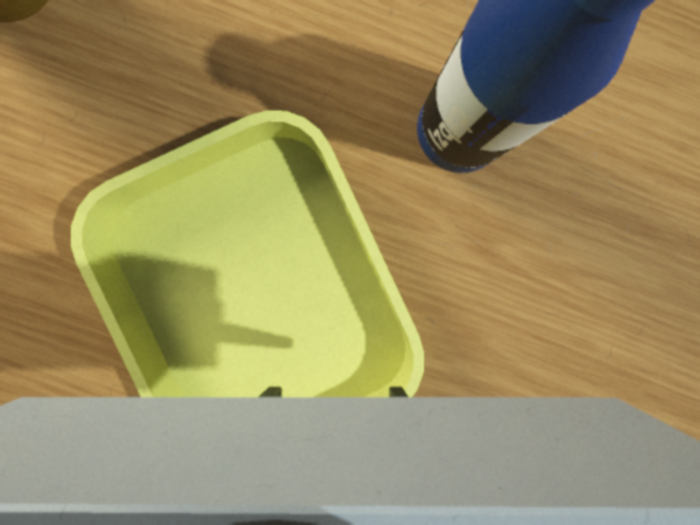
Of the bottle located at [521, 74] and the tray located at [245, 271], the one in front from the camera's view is the bottle.
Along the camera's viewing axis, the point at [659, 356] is 0.23 m out.
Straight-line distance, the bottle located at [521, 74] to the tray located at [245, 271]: 0.17 m.
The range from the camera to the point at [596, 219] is 0.23 m.
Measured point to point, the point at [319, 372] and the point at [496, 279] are 0.12 m apart.
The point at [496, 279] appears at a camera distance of 0.23 m.
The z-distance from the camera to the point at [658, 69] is 0.23 m.
